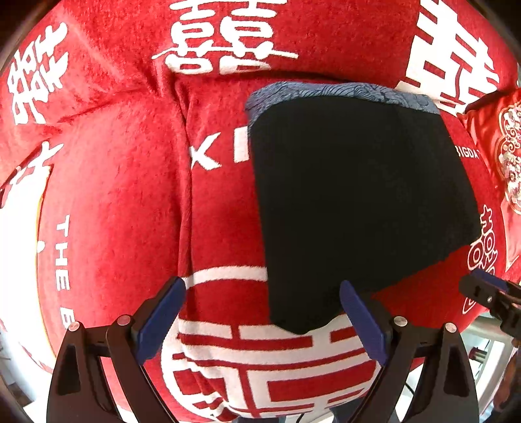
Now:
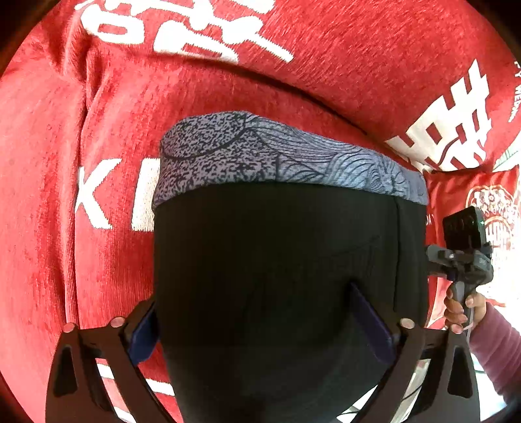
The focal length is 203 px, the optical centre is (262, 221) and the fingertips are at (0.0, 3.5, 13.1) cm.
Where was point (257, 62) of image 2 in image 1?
[281, 65]
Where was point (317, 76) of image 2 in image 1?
[318, 60]
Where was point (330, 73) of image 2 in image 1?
[323, 55]
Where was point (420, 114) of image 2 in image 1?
[407, 57]
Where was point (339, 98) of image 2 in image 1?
[339, 69]
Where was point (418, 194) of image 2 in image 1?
[419, 104]
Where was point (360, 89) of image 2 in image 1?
[348, 58]
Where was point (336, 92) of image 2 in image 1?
[334, 66]
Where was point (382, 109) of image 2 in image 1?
[372, 65]
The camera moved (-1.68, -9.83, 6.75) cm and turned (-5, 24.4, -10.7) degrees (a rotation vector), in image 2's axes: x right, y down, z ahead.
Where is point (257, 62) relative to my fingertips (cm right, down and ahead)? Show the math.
In image 1: (281, 65)
Lens distortion: too large to triangulate
Estimated depth ≈ 11.3 cm
Right of the camera ≈ -0.4 cm
Down from the camera ≈ -11.4 cm
From the fingertips = (right, down, depth) − fingertips = (-0.4, -11.4, 11.3) − (0.0, 3.5, 13.1) = (-0.4, -14.9, -1.8) cm
Between the fingers? no
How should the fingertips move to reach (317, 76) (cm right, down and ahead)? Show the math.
In image 1: (318, 60)
Lens distortion: too large to triangulate
Estimated depth ≈ 12.7 cm
Right of the camera ≈ 4.4 cm
Down from the camera ≈ -11.5 cm
From the fingertips = (right, down, depth) − fingertips = (4.4, -11.5, 12.7) − (0.0, 3.5, 13.1) = (4.4, -15.0, -0.4) cm
Between the fingers? no
